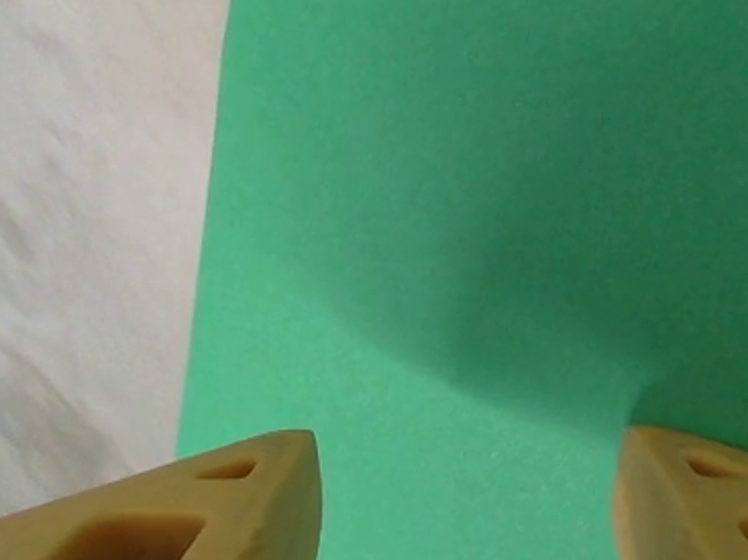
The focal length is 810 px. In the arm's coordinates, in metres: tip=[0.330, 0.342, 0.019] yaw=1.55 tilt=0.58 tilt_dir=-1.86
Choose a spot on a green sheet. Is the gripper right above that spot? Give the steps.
Green sheet: at (675, 68)
Spot straight below the gripper: (512, 427)
Offset right in the picture ≈ 0.018 m
Offset up in the picture ≈ 0.047 m
Picture right, in the arm's axes = (cos(yaw), sin(yaw)) = (cos(1.55), sin(1.55)) = (0.021, 1.000)
Picture up, in the arm's axes = (-sin(yaw), cos(yaw)) = (-1.000, 0.021)
Move = offset right × picture right + offset up × picture up = 0.018 × (0.021, 1.000) + 0.047 × (-1.000, 0.021) = (-0.047, 0.019) m
New position = tip + move = (0.330, 0.342) + (-0.047, 0.019) = (0.283, 0.361) m
Length of the move = √((-0.047)² + 0.019²) = 0.051 m
Lined up (within 0.02 m)? 0.051 ≥ 0.02, so no
